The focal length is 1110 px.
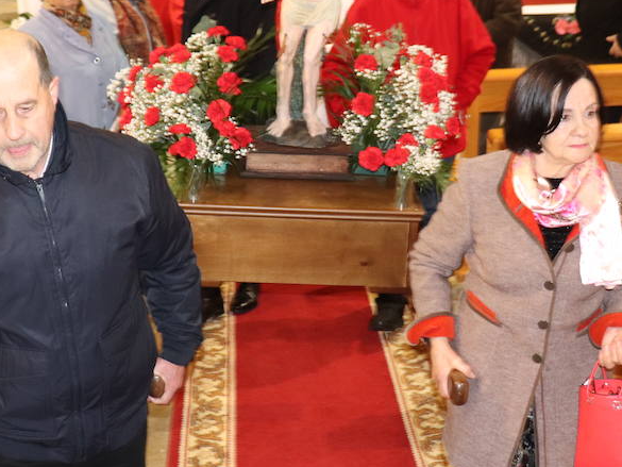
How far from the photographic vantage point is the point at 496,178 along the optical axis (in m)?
2.25

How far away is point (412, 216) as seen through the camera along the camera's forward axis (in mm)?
3598

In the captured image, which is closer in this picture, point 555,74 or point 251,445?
point 555,74

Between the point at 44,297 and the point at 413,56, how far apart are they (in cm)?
202

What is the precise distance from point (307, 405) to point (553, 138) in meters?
1.94

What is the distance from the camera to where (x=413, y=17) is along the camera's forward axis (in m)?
4.15

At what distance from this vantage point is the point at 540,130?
84.5 inches

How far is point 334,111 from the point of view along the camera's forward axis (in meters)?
3.96

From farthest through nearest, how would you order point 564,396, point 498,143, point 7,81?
point 498,143 → point 564,396 → point 7,81

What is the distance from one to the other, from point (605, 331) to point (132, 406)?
36.9 inches

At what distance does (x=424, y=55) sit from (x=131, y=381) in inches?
75.8

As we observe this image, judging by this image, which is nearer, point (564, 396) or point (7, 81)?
point (7, 81)

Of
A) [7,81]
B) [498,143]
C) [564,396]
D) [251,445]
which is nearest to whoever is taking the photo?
[7,81]

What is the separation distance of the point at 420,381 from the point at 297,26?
1.33 metres

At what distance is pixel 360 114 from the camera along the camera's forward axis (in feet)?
12.0

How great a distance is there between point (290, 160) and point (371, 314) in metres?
0.96

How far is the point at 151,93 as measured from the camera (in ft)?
12.3

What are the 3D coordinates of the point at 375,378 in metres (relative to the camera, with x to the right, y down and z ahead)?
(0.23, 0.51, 4.04)

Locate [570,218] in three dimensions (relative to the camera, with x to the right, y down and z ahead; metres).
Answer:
(0.50, -0.03, 2.17)

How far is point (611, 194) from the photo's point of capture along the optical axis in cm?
217

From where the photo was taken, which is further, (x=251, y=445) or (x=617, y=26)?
(x=617, y=26)

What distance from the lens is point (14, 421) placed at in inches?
81.2

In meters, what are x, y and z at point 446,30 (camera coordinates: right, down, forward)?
(0.51, -0.76, 4.14)
